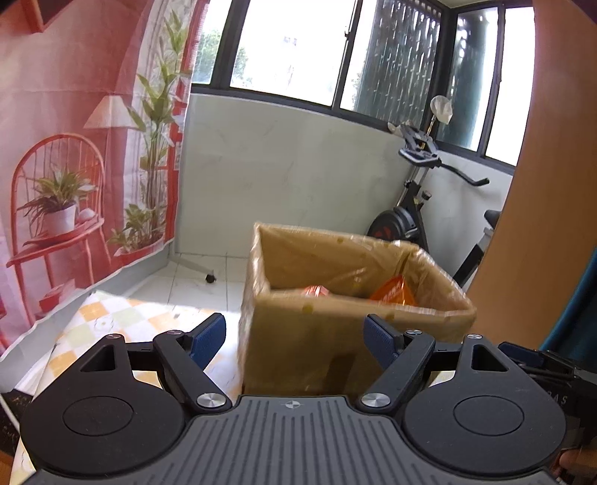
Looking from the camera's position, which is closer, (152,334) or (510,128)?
(152,334)

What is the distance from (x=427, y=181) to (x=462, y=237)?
0.49 metres

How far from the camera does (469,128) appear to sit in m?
1.45

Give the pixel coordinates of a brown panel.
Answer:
[552, 186]

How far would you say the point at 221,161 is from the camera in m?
1.47

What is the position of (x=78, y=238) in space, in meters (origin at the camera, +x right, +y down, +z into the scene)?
(-0.770, -0.039, 0.758)

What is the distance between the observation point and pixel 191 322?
48.4 cm

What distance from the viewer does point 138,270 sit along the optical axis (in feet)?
3.94

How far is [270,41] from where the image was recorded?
1391 millimetres

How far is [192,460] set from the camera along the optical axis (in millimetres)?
39

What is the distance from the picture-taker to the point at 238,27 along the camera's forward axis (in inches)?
48.01

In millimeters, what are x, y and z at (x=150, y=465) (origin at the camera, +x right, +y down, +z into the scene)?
(-28, 41, 36)

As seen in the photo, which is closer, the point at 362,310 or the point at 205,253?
the point at 362,310

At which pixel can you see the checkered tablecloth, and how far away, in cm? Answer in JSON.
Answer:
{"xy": [108, 320], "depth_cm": 41.5}

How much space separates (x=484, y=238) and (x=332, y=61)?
56.67 inches

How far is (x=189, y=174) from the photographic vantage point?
1.44 m

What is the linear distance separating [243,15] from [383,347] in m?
1.81

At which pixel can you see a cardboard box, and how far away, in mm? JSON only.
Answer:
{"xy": [309, 335], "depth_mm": 268}

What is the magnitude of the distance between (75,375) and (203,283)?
1440 millimetres

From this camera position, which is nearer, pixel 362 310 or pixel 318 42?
pixel 362 310
